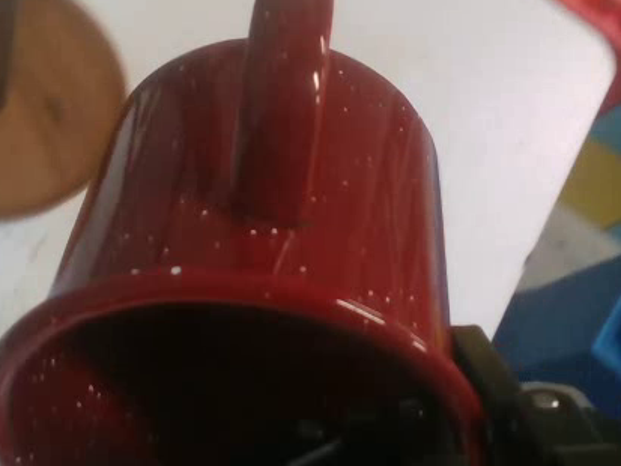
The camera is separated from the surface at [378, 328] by 5.5 inches.
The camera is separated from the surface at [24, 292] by 17.7 inches.
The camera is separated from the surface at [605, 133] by 43.8 inches.
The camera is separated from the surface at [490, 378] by 6.1 inches.
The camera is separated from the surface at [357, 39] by 22.5 inches.
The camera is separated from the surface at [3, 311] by 17.4 inches.
